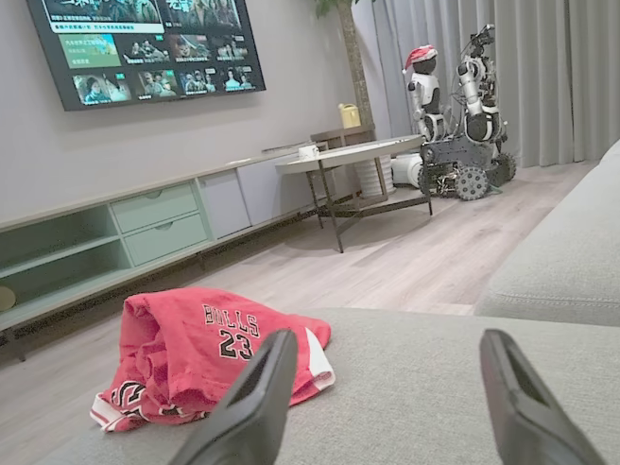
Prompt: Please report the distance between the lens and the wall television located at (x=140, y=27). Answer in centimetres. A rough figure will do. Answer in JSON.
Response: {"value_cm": 255}

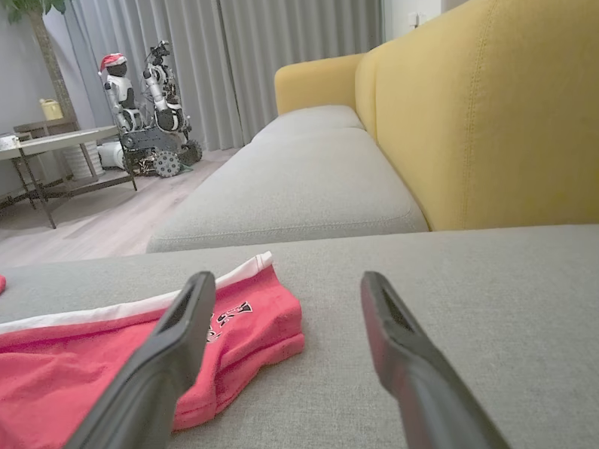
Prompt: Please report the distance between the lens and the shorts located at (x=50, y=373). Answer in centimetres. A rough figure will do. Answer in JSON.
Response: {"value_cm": 26}

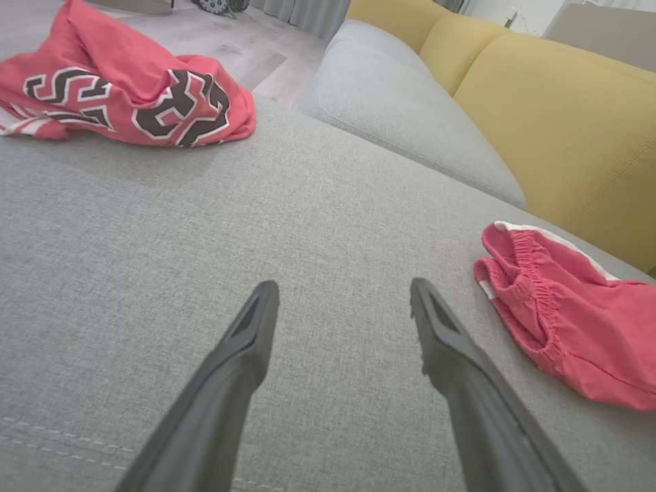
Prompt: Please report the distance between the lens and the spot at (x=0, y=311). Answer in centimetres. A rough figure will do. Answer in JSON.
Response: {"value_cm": 16}

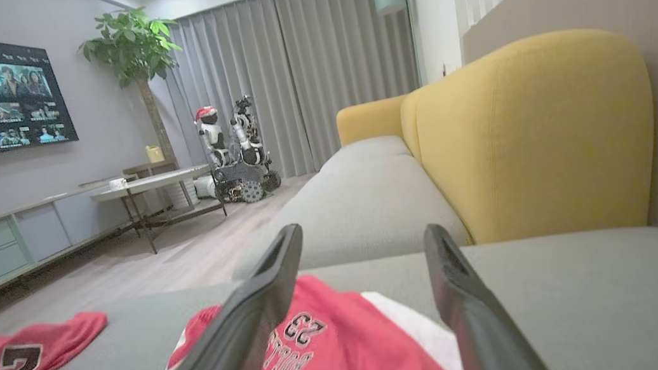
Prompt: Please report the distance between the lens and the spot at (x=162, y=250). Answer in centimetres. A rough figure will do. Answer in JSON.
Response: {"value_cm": 213}

